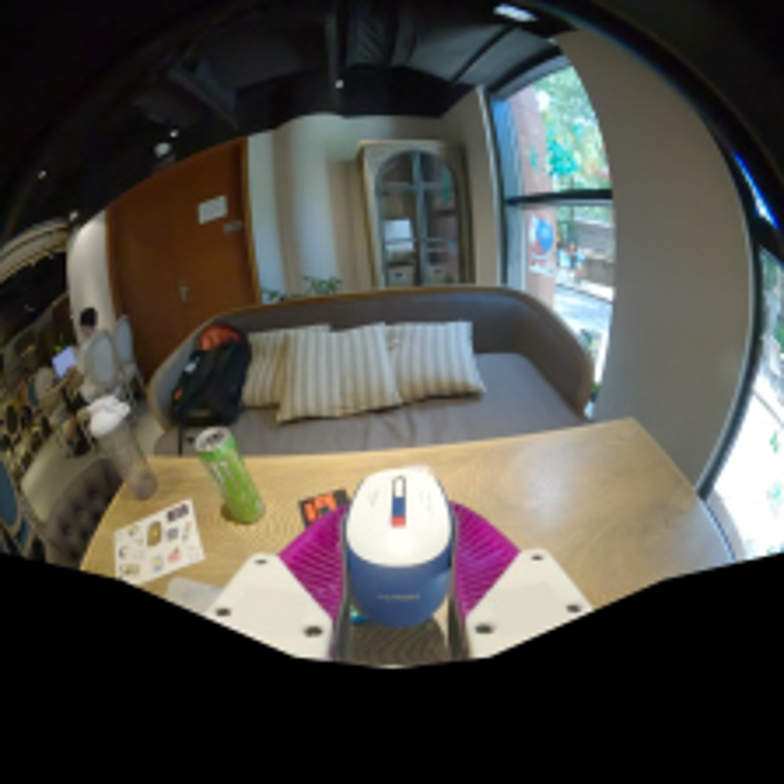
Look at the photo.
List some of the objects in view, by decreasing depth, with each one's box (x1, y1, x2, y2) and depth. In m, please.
1. brown wooden door: [108, 140, 259, 378], 2.411 m
2. glass door cabinet: [360, 144, 472, 287], 2.174 m
3. striped pillow: [242, 326, 329, 406], 1.239 m
4. striped pillow: [385, 322, 486, 402], 1.170 m
5. striped pillow: [276, 326, 402, 424], 1.160 m
6. gray sofa: [147, 287, 592, 455], 1.132 m
7. black backpack: [172, 326, 252, 455], 1.129 m
8. black and orange card: [301, 490, 350, 528], 0.422 m
9. green can: [196, 427, 266, 525], 0.350 m

